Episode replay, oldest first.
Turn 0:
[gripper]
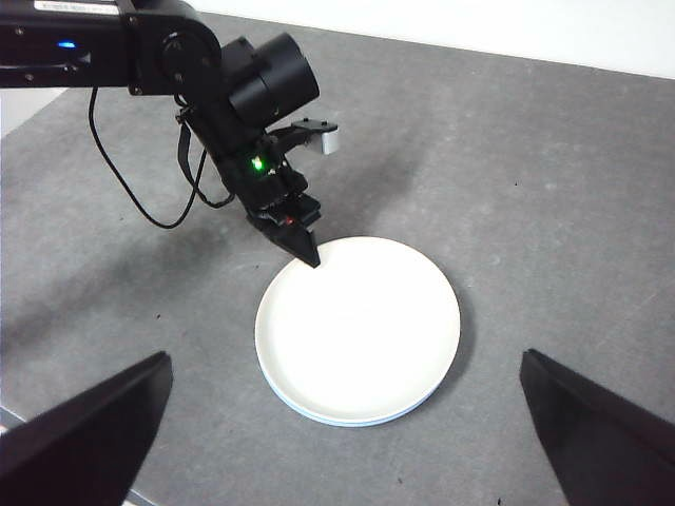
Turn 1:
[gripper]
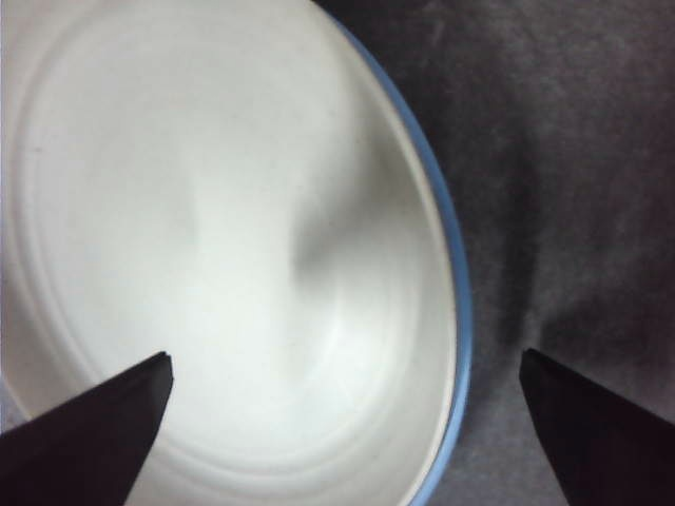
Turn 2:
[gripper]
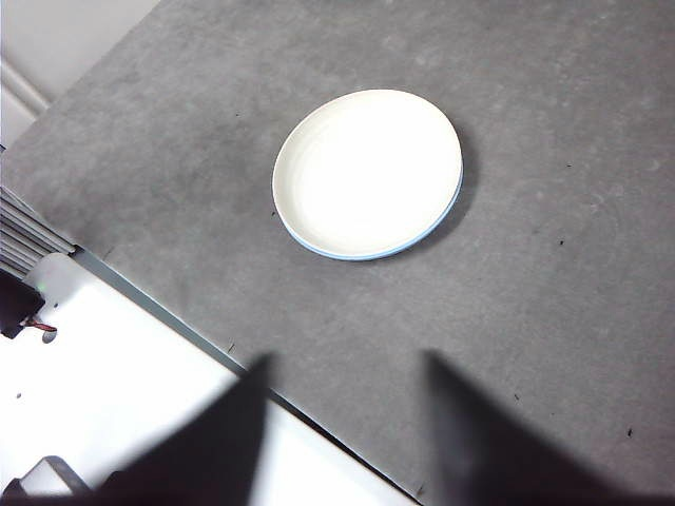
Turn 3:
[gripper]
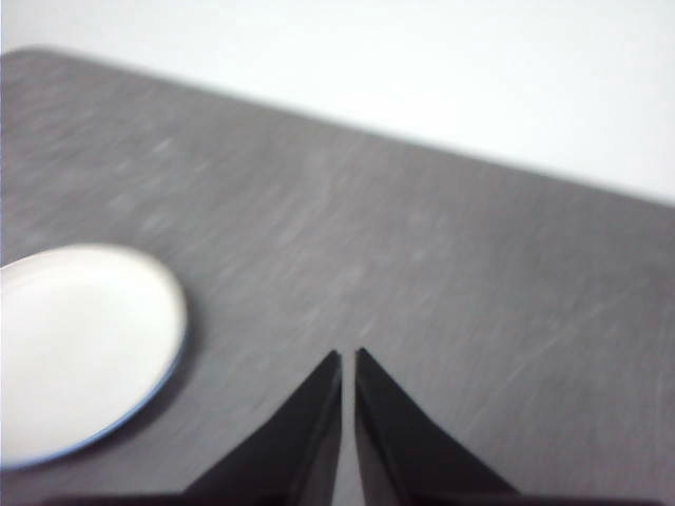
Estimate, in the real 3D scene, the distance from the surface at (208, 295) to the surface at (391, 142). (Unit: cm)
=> Approximately 43.0 centimeters.
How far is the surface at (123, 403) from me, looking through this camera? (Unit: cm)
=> Approximately 38.5 centimeters.
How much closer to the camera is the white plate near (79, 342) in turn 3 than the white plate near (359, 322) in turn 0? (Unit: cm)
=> 7.7 centimeters.
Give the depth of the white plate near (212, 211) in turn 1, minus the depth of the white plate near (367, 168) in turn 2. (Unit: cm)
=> -35.6 centimeters.
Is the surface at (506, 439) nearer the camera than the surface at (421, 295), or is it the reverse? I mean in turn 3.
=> The surface at (506, 439).
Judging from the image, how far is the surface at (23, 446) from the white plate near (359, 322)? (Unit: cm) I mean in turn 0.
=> Approximately 43.2 centimeters.
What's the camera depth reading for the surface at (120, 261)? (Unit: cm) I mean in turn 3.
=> Approximately 47.8 centimeters.
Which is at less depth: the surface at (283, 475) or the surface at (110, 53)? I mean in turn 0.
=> The surface at (110, 53).
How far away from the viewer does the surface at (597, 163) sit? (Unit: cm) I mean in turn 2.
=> Approximately 46.4 centimeters.
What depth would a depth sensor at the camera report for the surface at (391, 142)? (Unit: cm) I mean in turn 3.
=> Approximately 78.9 centimeters.
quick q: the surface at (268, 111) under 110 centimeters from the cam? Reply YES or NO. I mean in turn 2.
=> YES.
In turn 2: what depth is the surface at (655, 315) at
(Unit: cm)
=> Approximately 38.7 centimeters.
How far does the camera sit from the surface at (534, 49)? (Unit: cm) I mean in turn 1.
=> Approximately 12.2 centimeters.
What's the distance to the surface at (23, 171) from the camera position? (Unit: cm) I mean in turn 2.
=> Approximately 68.9 centimeters.
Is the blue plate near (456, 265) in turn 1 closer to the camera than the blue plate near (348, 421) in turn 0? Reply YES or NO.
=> YES.
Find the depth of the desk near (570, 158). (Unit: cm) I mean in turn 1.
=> Approximately 12.2 centimeters.
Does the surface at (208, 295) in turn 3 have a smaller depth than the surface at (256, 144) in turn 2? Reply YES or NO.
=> YES.
